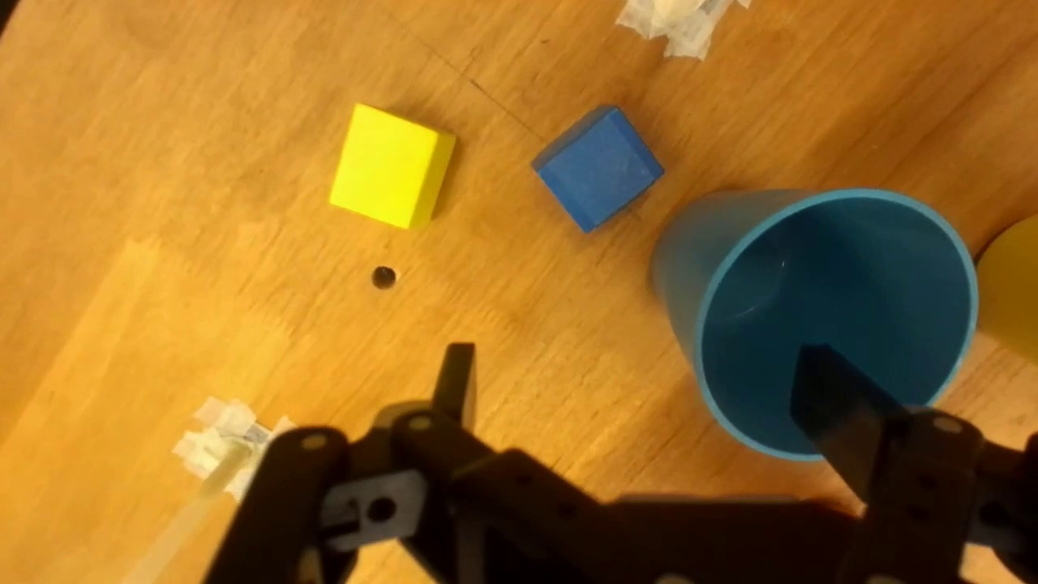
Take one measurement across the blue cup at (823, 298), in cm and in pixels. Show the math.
Actual span ≈ 7.4 cm
Opposite edges: (688, 360), (959, 237)
Apparent span = √((959 − 688)² + (360 − 237)²) = 298 px
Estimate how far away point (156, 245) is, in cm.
22.6
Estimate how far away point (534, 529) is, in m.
0.08
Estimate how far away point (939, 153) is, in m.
0.23
